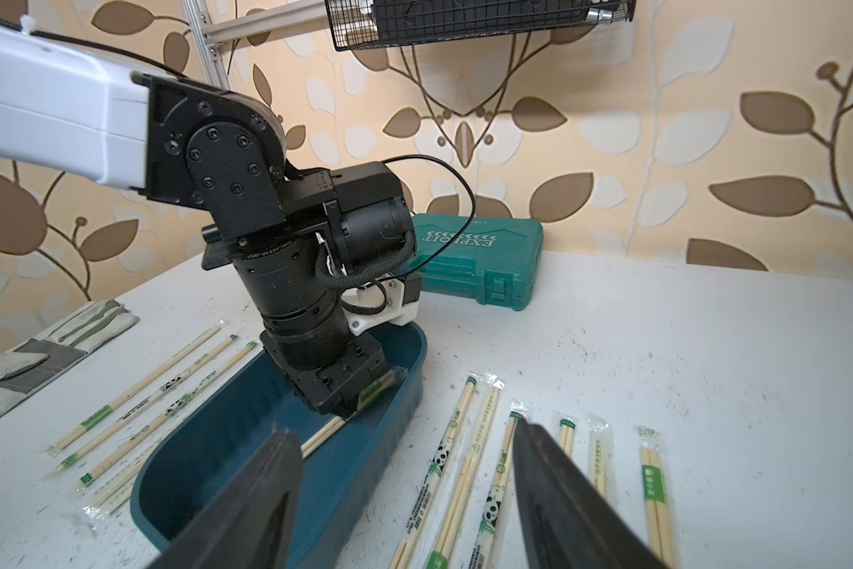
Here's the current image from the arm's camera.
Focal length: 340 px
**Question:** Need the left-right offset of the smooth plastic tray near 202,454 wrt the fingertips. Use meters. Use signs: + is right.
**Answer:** -0.18

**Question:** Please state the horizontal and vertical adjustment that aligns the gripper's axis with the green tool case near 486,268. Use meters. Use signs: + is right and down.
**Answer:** [+0.12, +0.14]

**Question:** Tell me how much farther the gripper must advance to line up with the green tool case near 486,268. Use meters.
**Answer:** 0.36

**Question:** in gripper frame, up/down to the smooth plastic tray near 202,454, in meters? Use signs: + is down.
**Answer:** +0.20

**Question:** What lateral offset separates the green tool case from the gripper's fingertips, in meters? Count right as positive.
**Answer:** +0.12

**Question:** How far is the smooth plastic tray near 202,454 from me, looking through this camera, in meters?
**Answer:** 0.31

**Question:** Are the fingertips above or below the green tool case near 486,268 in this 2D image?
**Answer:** below

